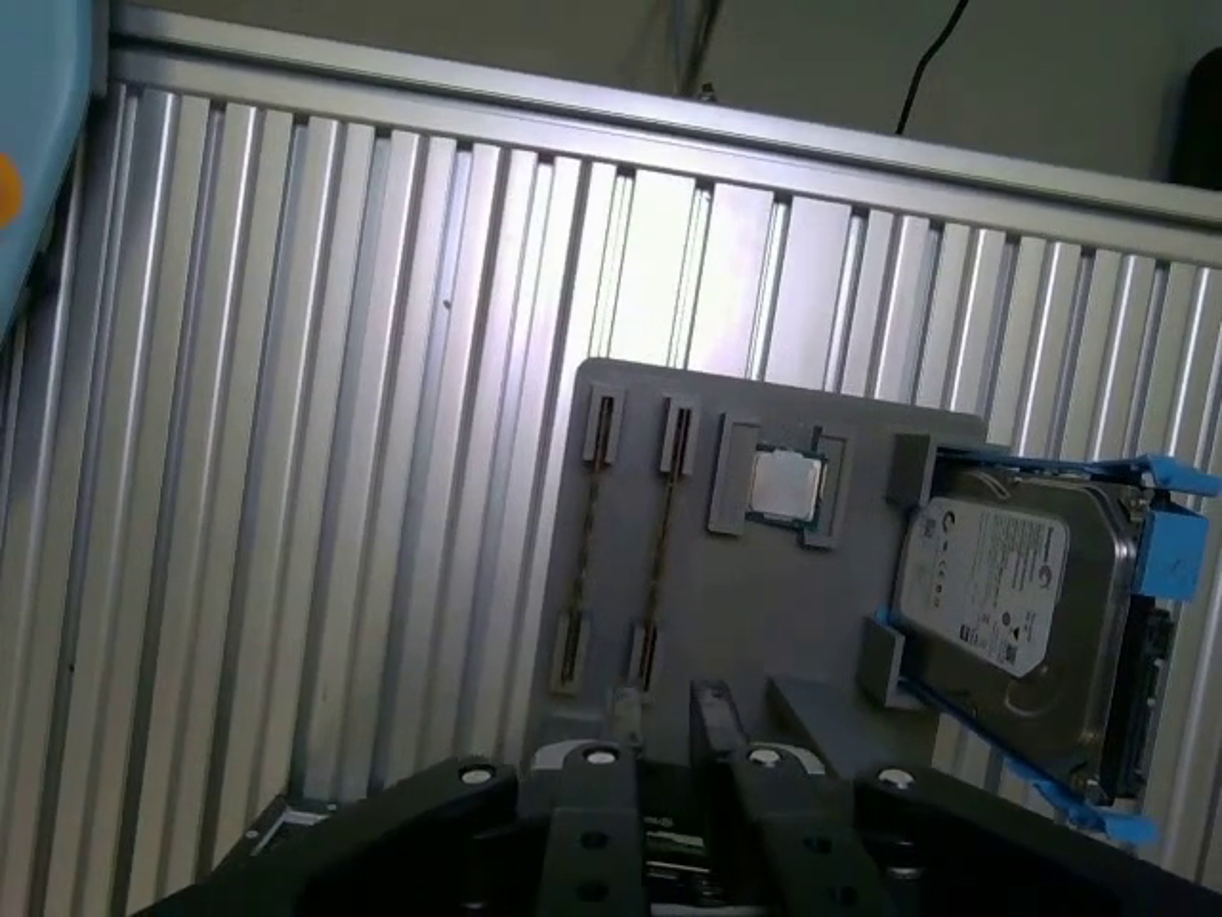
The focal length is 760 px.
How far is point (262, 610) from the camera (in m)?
0.373
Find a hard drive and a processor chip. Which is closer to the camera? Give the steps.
Hard drive: at (1014, 593), depth ≈ 27.7 cm
Processor chip: at (789, 488), depth ≈ 36.1 cm
Compare the depths: 27.7 < 36.1
Closer: hard drive
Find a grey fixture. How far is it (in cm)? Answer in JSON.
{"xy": [785, 604], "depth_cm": 37.3}
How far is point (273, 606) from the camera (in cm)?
37.4
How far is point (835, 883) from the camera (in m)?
0.076
